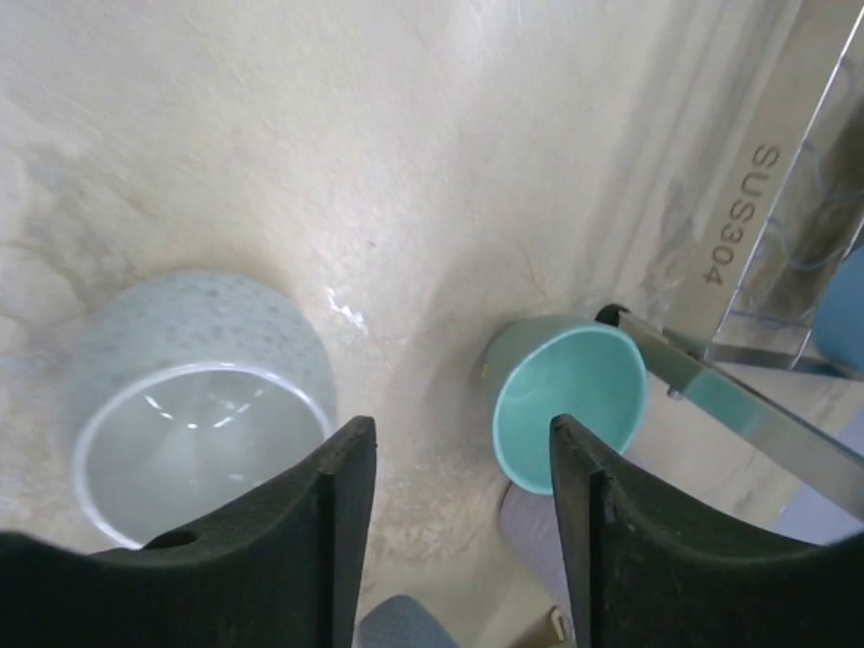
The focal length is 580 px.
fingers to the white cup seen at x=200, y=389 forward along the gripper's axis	75 mm
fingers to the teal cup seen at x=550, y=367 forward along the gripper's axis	124 mm
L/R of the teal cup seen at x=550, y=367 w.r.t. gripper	right
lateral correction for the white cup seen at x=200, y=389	left
